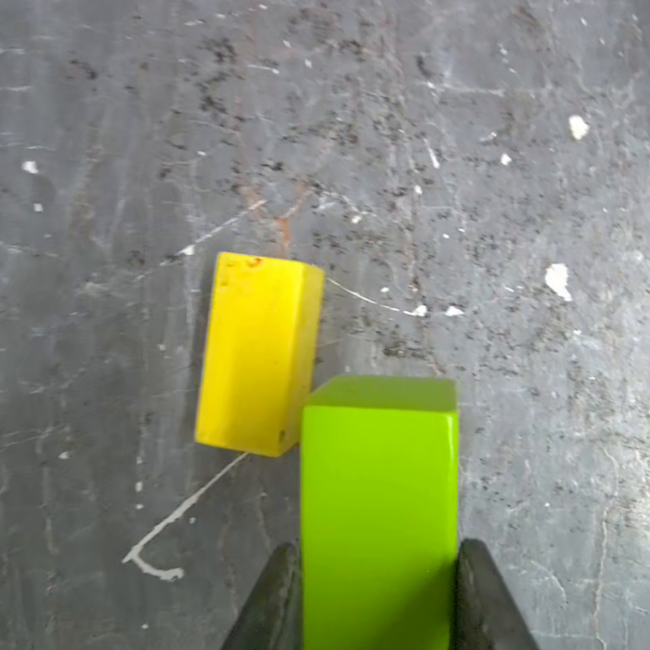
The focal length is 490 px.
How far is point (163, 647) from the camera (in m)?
0.189
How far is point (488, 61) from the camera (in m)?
0.178
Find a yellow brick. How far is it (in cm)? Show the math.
Pixel: (267, 293)
Edges: (247, 451), (272, 259)
Size in the image = √((272 − 247)² + (451 − 259)²) = 194 px
True size ≈ 5.8 cm
Depth = focal length × true size / size in the image = 490 × 5.8 / 194 = 14.6 cm
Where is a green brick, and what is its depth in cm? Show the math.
Pixel: (379, 442)
Edges: (302, 565), (453, 567)
Size in the image = √((453 − 302)² + (567 − 565)²) = 151 px
True size ≈ 2.6 cm
Depth = focal length × true size / size in the image = 490 × 2.6 / 151 = 8.4 cm
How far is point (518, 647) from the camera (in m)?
0.071
